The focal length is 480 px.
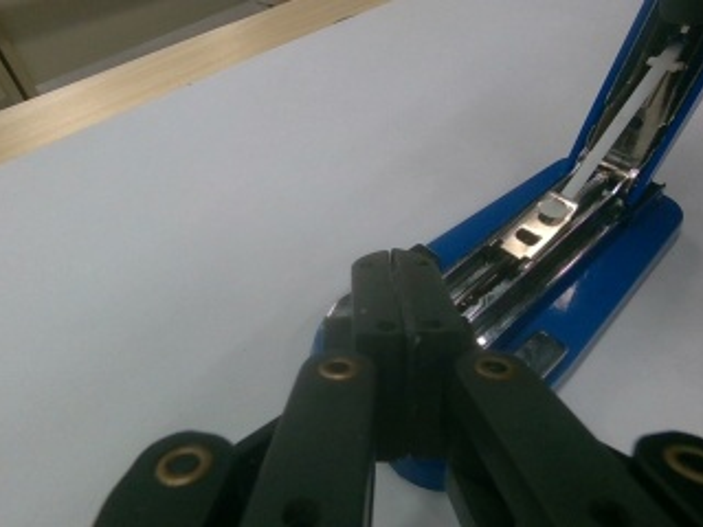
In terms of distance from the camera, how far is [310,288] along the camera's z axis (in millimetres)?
159

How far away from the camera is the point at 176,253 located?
0.171 meters

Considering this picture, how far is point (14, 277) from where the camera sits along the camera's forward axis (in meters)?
0.165

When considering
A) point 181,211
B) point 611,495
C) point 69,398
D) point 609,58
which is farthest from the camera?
point 609,58

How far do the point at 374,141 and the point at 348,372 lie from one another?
159mm

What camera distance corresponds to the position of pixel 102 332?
5.85 inches

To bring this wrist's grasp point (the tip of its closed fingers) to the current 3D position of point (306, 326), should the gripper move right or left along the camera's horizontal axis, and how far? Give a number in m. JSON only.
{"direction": "left", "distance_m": 0.022}

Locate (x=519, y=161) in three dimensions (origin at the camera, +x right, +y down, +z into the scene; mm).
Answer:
(71, -43, 202)

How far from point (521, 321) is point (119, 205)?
0.156m

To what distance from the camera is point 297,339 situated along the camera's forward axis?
0.478ft

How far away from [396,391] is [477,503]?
0.068ft

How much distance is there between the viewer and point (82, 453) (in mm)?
123

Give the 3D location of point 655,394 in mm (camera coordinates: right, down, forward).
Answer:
(83, 36, 131)

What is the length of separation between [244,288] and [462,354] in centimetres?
9.8

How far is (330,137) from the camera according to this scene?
0.709ft

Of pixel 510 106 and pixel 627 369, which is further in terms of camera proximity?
pixel 510 106

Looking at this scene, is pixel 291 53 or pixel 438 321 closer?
pixel 438 321

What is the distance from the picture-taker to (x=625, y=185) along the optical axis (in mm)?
144

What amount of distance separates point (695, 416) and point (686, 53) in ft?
0.309

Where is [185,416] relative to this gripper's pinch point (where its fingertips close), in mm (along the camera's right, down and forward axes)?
(-53, 34, 16)

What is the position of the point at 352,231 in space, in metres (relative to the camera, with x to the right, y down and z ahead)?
(0.000, -0.012, 0.176)

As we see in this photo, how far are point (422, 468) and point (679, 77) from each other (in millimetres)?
120

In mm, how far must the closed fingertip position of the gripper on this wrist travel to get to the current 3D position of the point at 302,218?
77

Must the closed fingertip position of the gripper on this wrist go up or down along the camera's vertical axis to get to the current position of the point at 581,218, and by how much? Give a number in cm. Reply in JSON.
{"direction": "up", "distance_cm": 2.0}

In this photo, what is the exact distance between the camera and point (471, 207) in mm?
183

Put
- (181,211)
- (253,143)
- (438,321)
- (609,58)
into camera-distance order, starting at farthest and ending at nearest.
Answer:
(609,58) > (253,143) > (181,211) > (438,321)

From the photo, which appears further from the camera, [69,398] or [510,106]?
[510,106]
